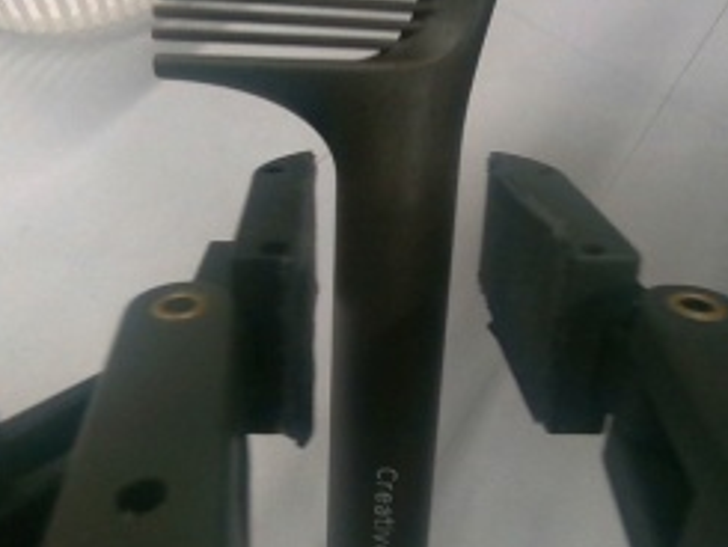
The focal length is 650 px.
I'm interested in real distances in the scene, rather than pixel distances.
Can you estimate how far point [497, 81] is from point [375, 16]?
around 186 mm
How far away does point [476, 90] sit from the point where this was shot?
around 264 mm
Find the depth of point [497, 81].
around 268 mm
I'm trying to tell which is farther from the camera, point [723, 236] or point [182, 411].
point [723, 236]
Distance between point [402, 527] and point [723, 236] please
around 193 mm
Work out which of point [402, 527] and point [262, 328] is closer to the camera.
point [262, 328]
